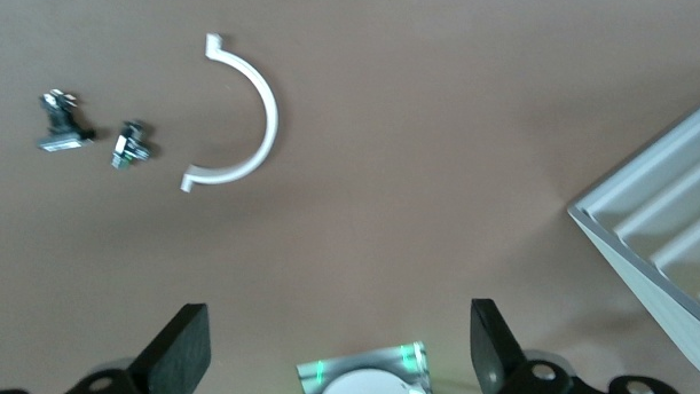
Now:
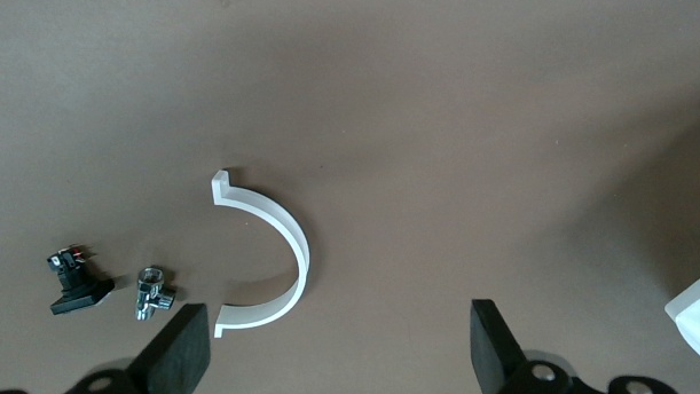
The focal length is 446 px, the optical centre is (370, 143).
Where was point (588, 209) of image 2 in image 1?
[497, 107]
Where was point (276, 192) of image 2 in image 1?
[261, 64]
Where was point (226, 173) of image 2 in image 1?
[219, 37]
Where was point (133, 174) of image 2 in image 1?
[138, 28]
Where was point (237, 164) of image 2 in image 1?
[230, 31]
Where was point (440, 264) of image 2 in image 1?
[382, 144]
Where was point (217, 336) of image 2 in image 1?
[182, 191]
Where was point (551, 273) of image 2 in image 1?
[467, 162]
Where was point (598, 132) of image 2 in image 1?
[508, 43]
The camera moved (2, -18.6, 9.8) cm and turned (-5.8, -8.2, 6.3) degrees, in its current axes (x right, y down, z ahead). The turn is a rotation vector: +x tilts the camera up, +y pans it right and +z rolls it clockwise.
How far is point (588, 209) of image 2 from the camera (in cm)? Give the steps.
Same point in image 1: (497, 107)
Lens distortion: small
Corrected for the turn = (497, 107) rotated by (5.8, 8.2, -6.3) degrees = (564, 39)
Disparity in y = 39 − 209 = -170 px
Pixels from centre = 39 − 143 = -104 px
Depth = (focal length × move down − pixels from centre × move ahead) ÷ disparity = (446 × (-18.6) − (-104) × 9.8) ÷ (-170) = (-8295.6 − (-1019.2)) ÷ (-170) = -7276.4 ÷ (-170) = 42.8 cm
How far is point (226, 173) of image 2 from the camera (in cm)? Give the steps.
Same point in image 1: (219, 37)
Lens distortion: small
Corrected for the turn = (219, 37) rotated by (5.8, 8.2, -6.3) degrees = (271, 7)
Disparity in y = 7 − 173 = -166 px
Pixels from centre = 7 − 143 = -136 px
Depth = (focal length × move down − pixels from centre × move ahead) ÷ disparity = (446 × (-18.6) − (-136) × 9.8) ÷ (-166) = (-8295.6 − (-1332.8)) ÷ (-166) = -6962.8 ÷ (-166) = 41.9 cm
